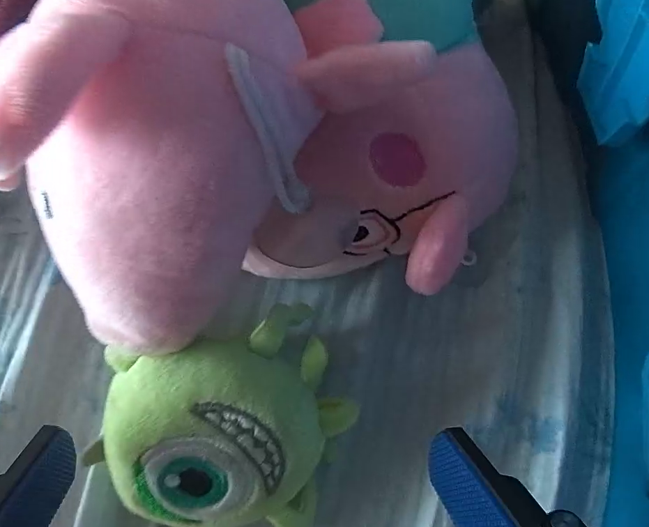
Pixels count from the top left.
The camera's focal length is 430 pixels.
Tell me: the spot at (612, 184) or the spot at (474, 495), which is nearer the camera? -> The spot at (474, 495)
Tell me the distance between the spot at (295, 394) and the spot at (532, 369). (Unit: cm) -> 11.2 cm
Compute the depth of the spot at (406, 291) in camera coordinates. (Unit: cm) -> 18.3 cm
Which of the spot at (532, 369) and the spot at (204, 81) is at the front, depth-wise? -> The spot at (204, 81)
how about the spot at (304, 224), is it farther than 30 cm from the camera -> No
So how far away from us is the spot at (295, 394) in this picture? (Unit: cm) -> 12.3 cm
